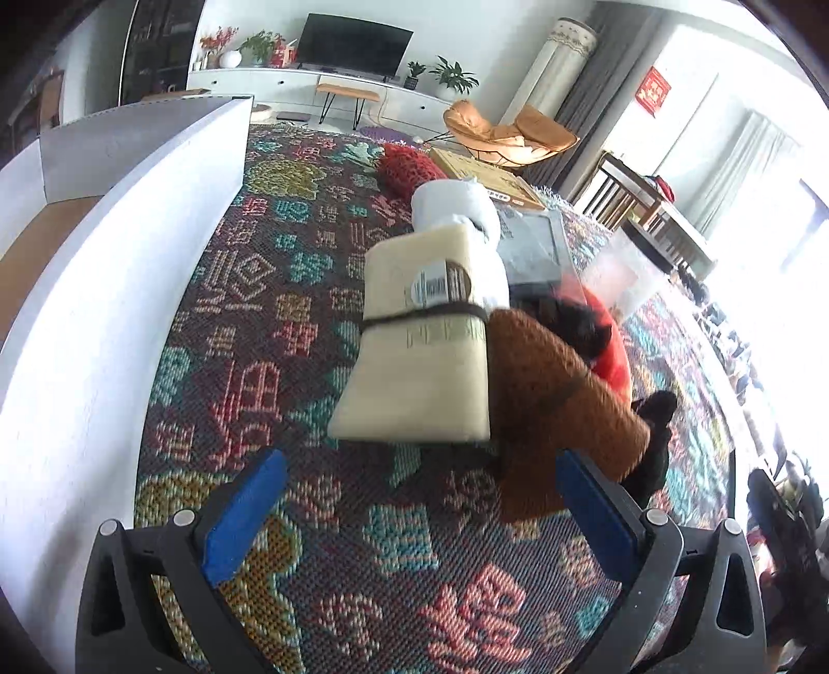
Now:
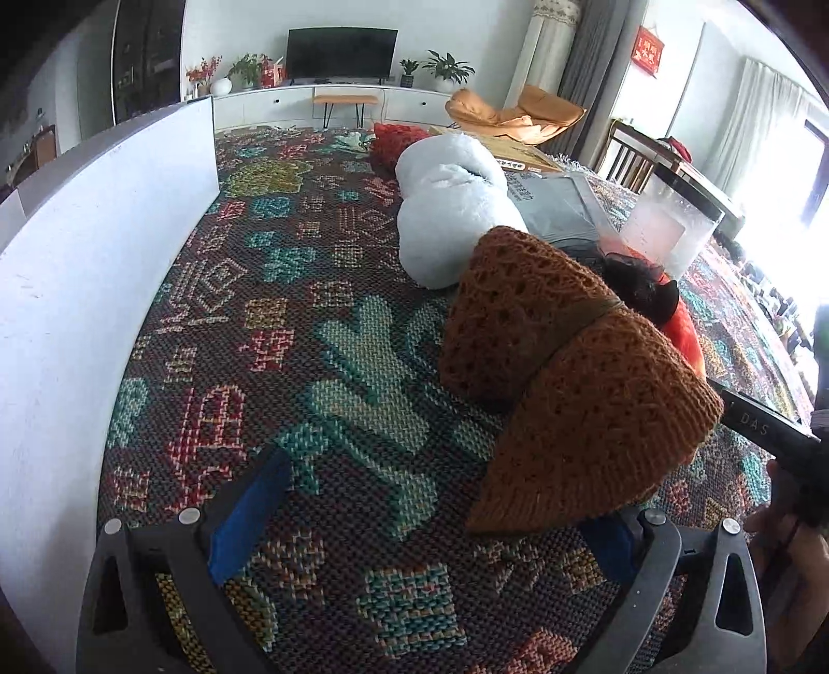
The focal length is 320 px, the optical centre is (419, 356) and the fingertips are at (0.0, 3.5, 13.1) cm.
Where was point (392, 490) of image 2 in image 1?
[390, 450]
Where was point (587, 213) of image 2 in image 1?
[556, 255]
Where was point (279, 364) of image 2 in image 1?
[307, 350]
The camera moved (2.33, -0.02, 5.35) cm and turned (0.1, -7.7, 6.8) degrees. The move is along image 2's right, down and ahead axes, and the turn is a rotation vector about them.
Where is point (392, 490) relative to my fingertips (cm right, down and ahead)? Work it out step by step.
Match in image 1: (390, 450)
Lens distortion: small
Corrected for the turn = (390, 450) rotated by (-0.1, 7.7, -6.8) degrees = (444, 451)
Disparity in x = 444 - 392 = 52 px
Pixels from centre = 444 - 419 = 25 px
Depth = (focal length · move right - pixels from centre · move ahead) / disparity = (320 · 2.33 - 25 · 5.35) / 52 = (745.6 - 133.75) / 52 = 611.85 / 52 = 11.8 cm
Right of the camera ≈ -1.1 cm
Down from the camera ≈ 5.2 cm
Offset = (right, down, depth) - fingertips = (-1.1, 5.2, 11.8) - (0.0, 3.5, 13.1) = (-1.1, 1.7, -1.3) cm
Is that point where the fingertips would close? maybe
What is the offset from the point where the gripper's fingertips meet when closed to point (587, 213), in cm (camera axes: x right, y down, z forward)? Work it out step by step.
Match in image 1: (556, 255)
Lens distortion: too large to triangulate
Estimated depth ≈ 23.8 cm
Right of the camera ≈ 15.1 cm
Down from the camera ≈ -12.9 cm
Offset = (right, down, depth) - fingertips = (15.1, -12.9, 23.8) - (0.0, 3.5, 13.1) = (15.1, -16.4, 10.7) cm
Is that point where the fingertips would close? no
